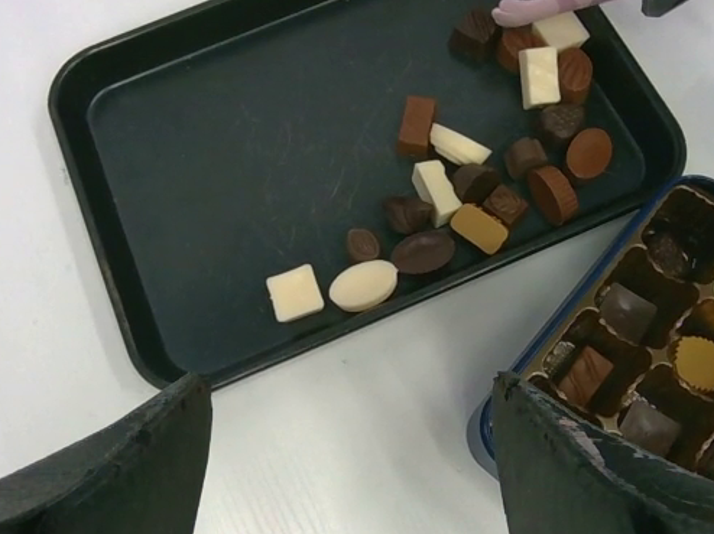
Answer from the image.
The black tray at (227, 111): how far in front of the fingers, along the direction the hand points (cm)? 27.6 cm.
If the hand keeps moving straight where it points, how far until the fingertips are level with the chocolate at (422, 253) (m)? 0.167 m.
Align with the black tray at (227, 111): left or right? Left.
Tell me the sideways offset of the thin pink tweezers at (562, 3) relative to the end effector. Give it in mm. 126 mm right.
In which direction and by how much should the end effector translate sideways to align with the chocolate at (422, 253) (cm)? 4.0 cm right.
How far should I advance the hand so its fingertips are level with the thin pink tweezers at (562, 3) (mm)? 293 mm.
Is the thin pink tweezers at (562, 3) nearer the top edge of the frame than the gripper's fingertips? Yes.
